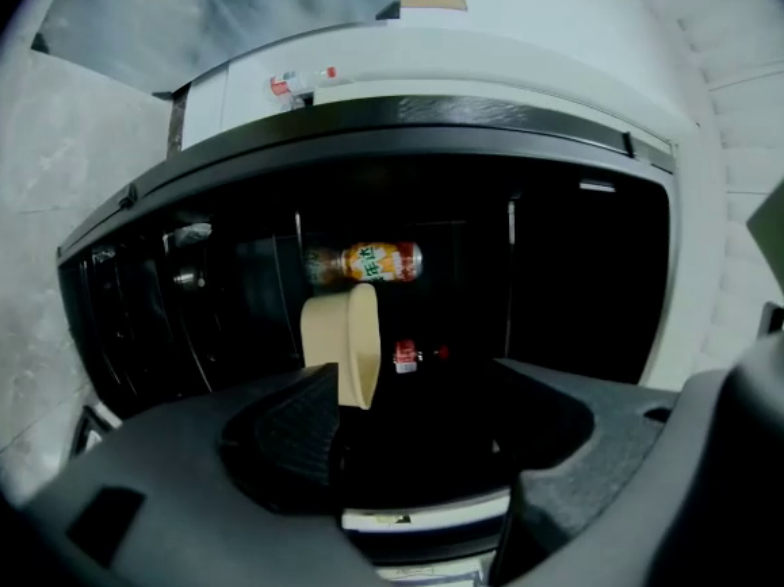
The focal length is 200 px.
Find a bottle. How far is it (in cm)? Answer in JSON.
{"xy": [368, 261], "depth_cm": 30.5}
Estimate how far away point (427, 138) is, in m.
0.094
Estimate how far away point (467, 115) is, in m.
0.092
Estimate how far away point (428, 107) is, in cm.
9.1
